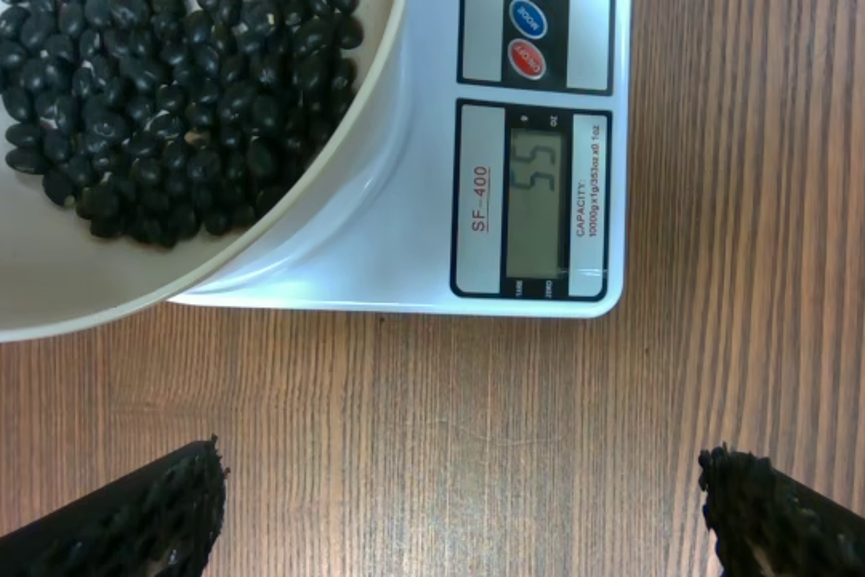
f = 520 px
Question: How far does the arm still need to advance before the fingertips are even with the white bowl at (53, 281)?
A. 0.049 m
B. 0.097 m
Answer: A

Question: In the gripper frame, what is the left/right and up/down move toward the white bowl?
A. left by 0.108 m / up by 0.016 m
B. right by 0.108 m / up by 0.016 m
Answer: A

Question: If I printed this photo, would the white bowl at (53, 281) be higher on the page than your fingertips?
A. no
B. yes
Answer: B

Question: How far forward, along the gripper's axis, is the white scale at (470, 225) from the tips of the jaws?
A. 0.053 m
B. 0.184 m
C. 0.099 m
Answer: C

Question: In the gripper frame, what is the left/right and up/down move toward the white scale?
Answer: Left by 0.002 m / up by 0.014 m.

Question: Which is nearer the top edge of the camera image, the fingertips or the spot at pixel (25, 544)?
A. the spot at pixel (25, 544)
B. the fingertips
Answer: B

